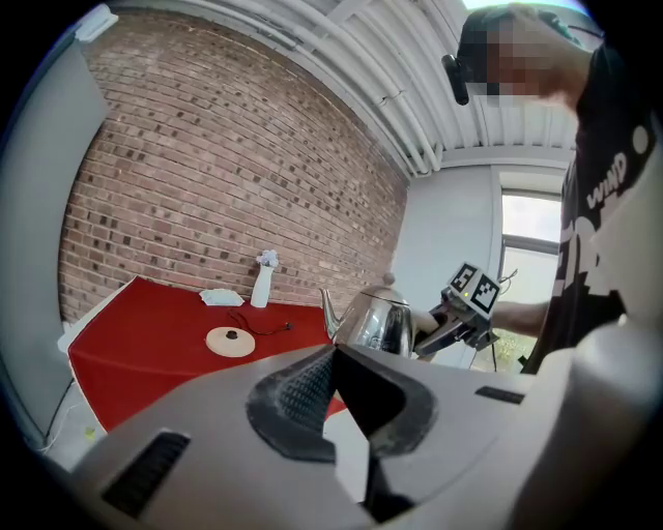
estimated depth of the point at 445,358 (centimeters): 114.6
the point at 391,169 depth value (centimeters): 160.6
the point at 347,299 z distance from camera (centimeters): 147.1
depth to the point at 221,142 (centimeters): 62.5
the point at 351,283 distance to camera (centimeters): 146.8
